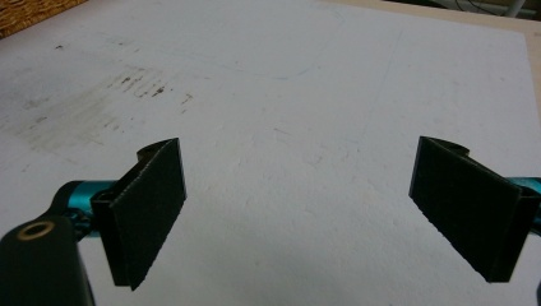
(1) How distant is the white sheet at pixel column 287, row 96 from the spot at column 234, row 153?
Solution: 3.2 inches
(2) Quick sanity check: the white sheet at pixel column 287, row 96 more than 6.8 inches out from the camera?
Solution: Yes
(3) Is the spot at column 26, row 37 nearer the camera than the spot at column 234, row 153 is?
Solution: No
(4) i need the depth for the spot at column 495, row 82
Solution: 10.1 inches
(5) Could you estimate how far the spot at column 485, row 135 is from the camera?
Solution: 8.3 inches
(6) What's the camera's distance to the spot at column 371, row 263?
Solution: 6.0 inches
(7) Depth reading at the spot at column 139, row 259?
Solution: 2.9 inches
